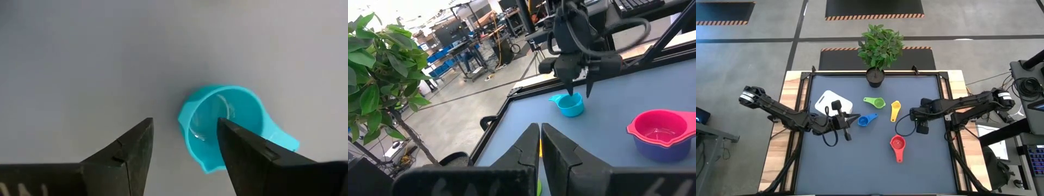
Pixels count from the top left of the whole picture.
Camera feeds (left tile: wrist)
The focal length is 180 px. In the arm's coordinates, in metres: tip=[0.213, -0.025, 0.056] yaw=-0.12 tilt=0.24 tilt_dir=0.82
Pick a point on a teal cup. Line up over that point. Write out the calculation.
Teal cup: at (247, 113)
Where the gripper would land: (174, 105)
Error right in the picture ≈ 0.065 m
Error up in the picture ≈ -0.005 m
Picture right, in the arm's axes = (cos(yaw), sin(yaw)) = (cos(-0.12), sin(-0.12)) = (0.993, -0.120)
Picture up, in the arm's axes = (-sin(yaw), cos(yaw)) = (0.120, 0.993)
Move = error right * picture right + error up * picture up = 0.065 * (0.993, -0.120) + (-0.005) * (0.120, 0.993) = (0.064, -0.013) m
New position = tip + move = (0.213, -0.025) + (0.064, -0.013) = (0.277, -0.038) m
Distance to move = sqrt(0.064^2 + (-0.013)^2) = 0.065 m
Lined up before the move (within 0.02 m)? 0.065 >= 0.02, so no
